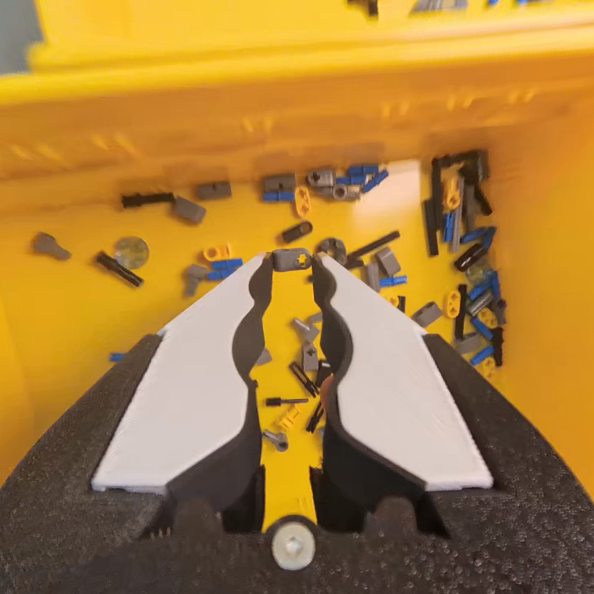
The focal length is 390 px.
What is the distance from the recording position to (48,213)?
0.185 meters

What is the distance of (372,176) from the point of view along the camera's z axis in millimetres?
203

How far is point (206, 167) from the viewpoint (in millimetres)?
164

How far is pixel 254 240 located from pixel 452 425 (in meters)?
0.148

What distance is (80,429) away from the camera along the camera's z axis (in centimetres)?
7.2

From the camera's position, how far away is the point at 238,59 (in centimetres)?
9.6

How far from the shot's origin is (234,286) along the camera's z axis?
0.371ft

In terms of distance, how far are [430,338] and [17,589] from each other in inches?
3.38

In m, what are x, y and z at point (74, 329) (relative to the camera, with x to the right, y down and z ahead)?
(-0.112, 0.016, 0.195)

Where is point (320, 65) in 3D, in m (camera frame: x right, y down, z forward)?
(0.006, -0.059, 0.099)

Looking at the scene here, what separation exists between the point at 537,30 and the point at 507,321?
0.155 metres

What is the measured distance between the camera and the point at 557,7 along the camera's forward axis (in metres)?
0.105

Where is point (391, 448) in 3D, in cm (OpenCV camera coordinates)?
(1.7, 2.7, 6.8)

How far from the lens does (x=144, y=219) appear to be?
0.628 ft

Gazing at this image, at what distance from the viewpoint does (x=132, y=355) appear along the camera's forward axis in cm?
8.9
